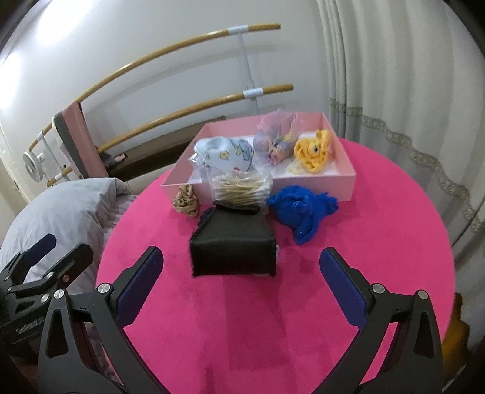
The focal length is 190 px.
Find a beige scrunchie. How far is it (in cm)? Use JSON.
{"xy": [185, 202], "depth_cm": 25.9}
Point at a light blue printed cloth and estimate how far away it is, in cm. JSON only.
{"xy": [227, 155], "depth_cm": 28.3}
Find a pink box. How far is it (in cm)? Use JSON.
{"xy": [318, 182], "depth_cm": 22.7}
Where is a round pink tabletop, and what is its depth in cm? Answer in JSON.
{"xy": [379, 242], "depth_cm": 18.2}
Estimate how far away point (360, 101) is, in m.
1.03
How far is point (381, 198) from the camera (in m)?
0.23
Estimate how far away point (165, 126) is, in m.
1.43
